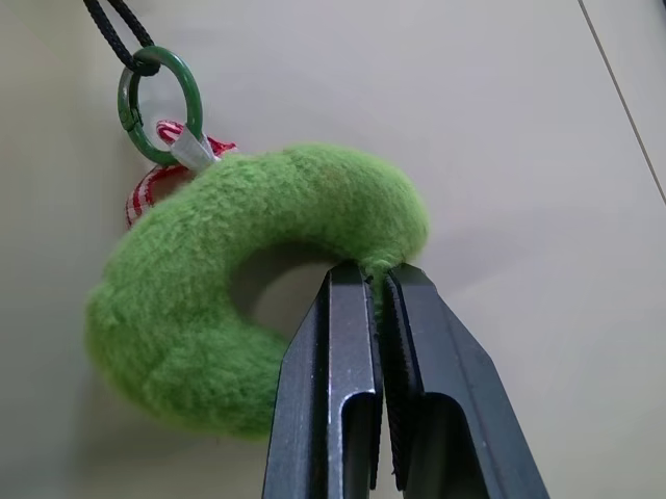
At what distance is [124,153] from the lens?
99mm

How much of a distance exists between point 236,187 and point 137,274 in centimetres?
2.5

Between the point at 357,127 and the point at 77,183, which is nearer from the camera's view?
the point at 77,183

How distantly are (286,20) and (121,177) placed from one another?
7.2 centimetres

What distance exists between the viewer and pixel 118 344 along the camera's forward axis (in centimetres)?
7.2

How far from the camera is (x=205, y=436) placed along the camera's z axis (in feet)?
0.293

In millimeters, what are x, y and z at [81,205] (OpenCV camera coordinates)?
(-56, -10, 92)

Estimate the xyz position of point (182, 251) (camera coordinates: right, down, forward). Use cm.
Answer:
(-2.7, 0.0, 7.7)

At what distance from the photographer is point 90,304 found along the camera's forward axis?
0.245 feet

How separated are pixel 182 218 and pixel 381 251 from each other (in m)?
0.043

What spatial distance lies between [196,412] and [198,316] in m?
0.017

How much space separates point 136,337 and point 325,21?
114 millimetres

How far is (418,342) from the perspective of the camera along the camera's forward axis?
6.7cm

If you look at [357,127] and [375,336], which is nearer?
[375,336]

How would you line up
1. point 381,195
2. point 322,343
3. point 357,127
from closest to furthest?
point 322,343 < point 381,195 < point 357,127

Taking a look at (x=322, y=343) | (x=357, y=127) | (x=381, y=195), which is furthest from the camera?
(x=357, y=127)

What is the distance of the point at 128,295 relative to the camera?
0.073m

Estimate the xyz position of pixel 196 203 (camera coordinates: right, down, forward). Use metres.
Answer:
(-0.026, -0.009, 0.080)

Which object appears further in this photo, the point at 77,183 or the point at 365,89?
the point at 365,89

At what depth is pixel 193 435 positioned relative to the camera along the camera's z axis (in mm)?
89

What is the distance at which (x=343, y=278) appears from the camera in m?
0.085

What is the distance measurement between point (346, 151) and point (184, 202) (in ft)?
0.120

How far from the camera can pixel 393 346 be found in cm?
7.3
